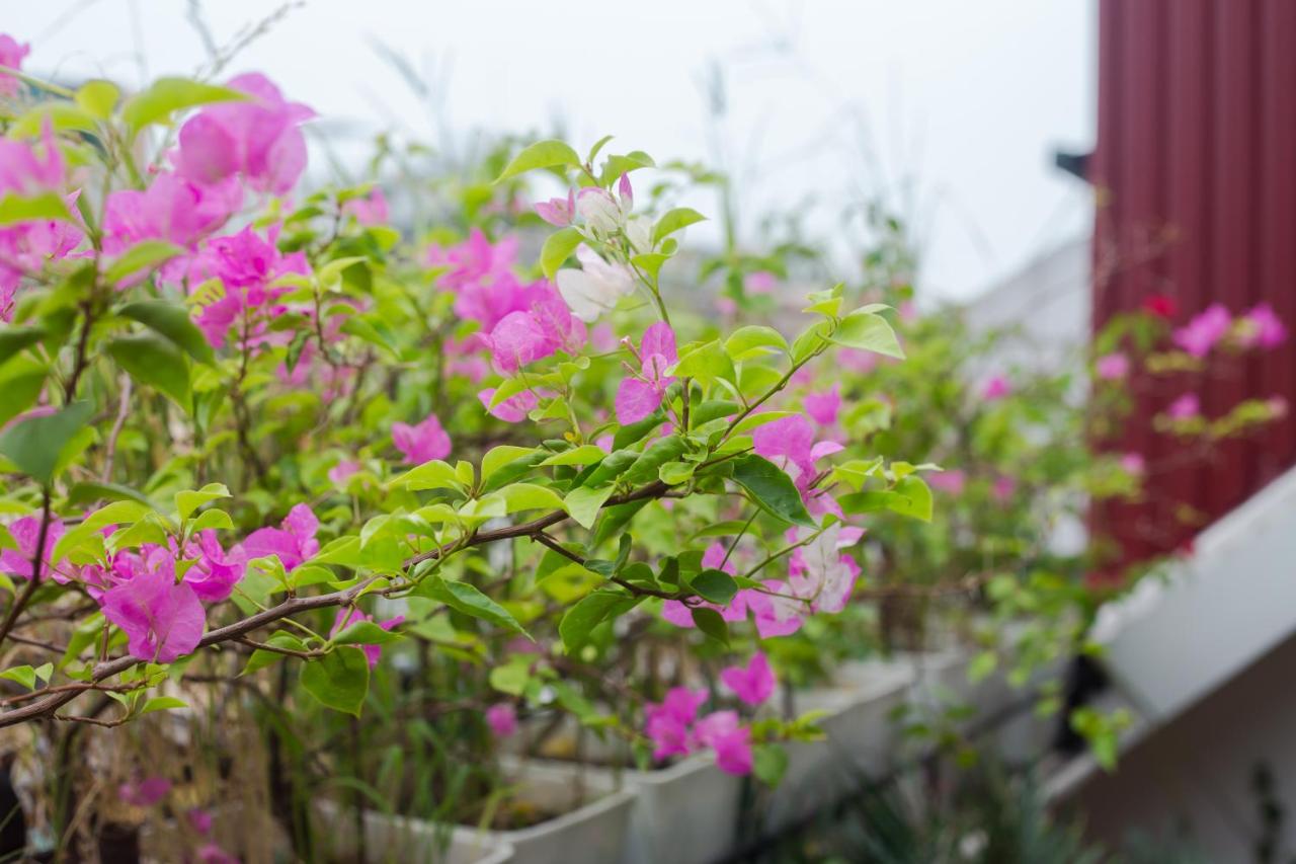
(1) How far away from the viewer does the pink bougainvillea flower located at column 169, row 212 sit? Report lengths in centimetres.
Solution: Roughly 68.9 cm
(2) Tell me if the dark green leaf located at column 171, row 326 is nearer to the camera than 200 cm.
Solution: Yes
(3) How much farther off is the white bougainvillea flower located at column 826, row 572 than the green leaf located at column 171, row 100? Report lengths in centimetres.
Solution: Roughly 26.3 cm
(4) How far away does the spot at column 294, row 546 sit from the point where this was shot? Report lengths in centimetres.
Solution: Roughly 87.5 cm
